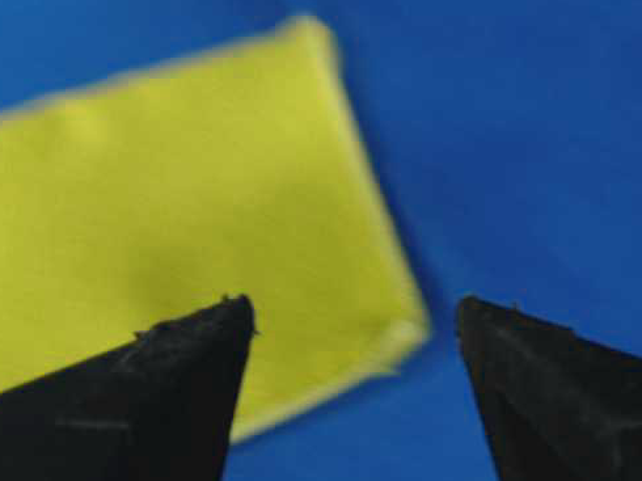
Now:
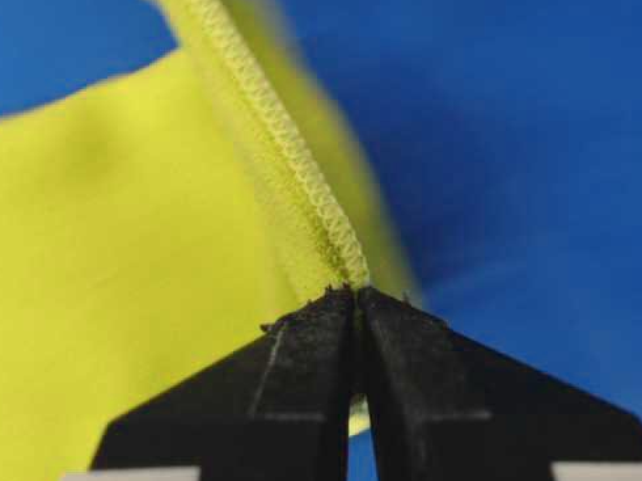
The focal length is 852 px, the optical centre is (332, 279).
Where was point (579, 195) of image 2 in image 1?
[515, 226]
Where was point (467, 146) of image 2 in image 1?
[403, 186]
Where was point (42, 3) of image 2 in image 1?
[1, 81]
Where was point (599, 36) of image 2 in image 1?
[526, 75]
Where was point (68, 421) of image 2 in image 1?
hidden
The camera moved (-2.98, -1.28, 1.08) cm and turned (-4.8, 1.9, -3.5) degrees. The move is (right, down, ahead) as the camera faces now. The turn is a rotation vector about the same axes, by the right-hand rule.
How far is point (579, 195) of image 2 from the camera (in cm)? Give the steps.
Same point in image 1: (515, 226)
Lens distortion: small
Without the rotation = (515, 226) rotated by (4.8, -1.9, 3.5) degrees = (492, 165)
Disparity in x = 492 - 579 = -87 px
Pixels from centre = 492 - 332 = 160 px
Depth = (focal length × move right - pixels from centre × move ahead) / disparity = (852 × (-2.98) - 160 × 1.08) / (-87) = (-2538.96 - 172.8) / (-87) = -2711.76 / (-87) = 31.2 cm
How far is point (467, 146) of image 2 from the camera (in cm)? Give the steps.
Same point in image 1: (403, 186)
Lens distortion: small
Without the rotation = (403, 186) rotated by (4.8, -1.9, 3.5) degrees = (383, 117)
Disparity in x = 383 - 467 = -84 px
Pixels from centre = 383 - 332 = 51 px
Depth = (focal length × move right - pixels from centre × move ahead) / disparity = (852 × (-2.98) - 51 × 1.08) / (-84) = (-2538.96 - 55.08) / (-84) = -2594.04 / (-84) = 30.9 cm
